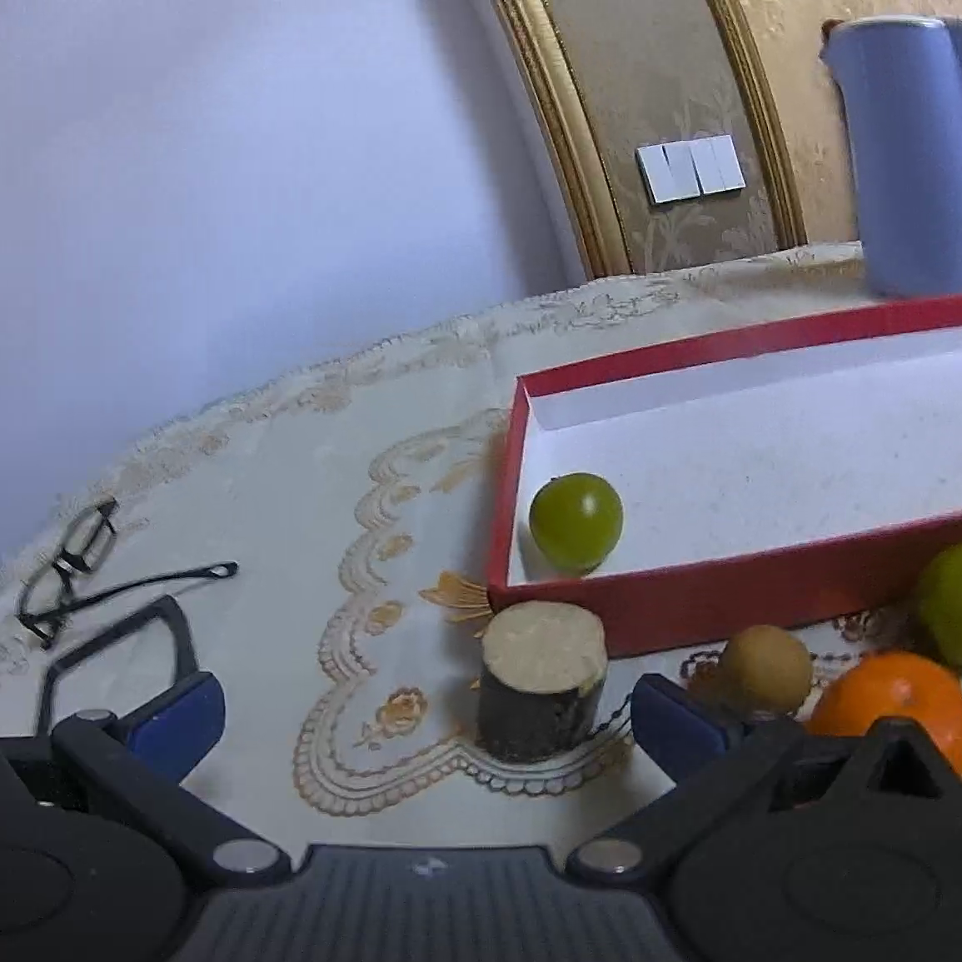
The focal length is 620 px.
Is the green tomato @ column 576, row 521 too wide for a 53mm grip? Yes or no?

No.

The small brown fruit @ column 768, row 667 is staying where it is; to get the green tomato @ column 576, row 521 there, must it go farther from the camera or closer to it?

Closer.

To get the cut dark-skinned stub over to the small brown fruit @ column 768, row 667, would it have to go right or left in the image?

Right.

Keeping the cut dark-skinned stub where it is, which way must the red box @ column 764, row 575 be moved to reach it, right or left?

Left.

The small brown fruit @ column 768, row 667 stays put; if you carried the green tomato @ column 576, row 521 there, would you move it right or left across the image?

Right.

